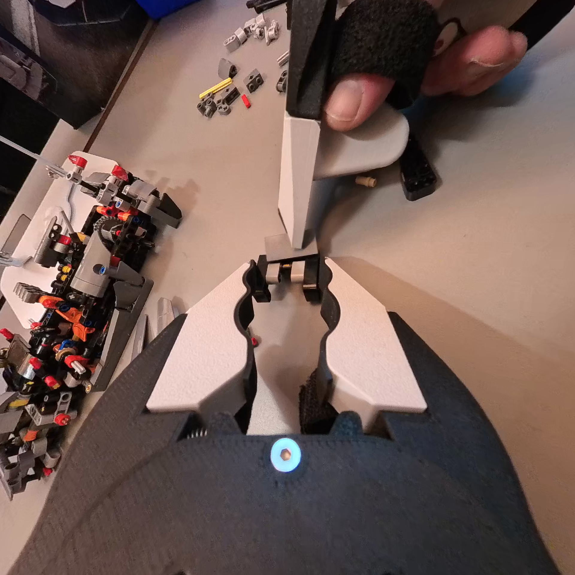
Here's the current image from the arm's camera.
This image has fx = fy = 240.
Taking point (350, 327) as the reference, point (104, 314) is farther away by 0.127 m.
The depth at point (60, 345) is 0.202 m.
Looking through the camera, point (421, 272) is about 0.129 m away.
The depth of point (73, 291) is 0.214 m.
The direct distance between point (60, 345) and point (104, 314) works out to 0.039 m.
Comparing how far point (253, 197) and point (538, 507) are from the camera, the farther is point (253, 197).
